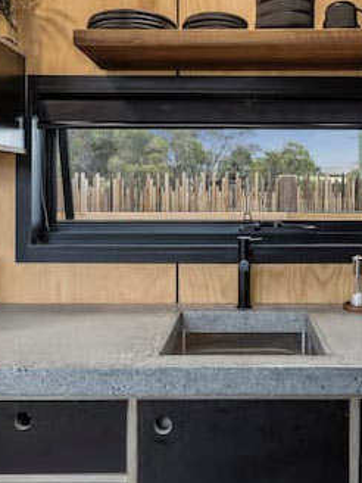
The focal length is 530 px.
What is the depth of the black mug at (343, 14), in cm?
170.5
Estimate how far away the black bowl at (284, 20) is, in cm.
168.1
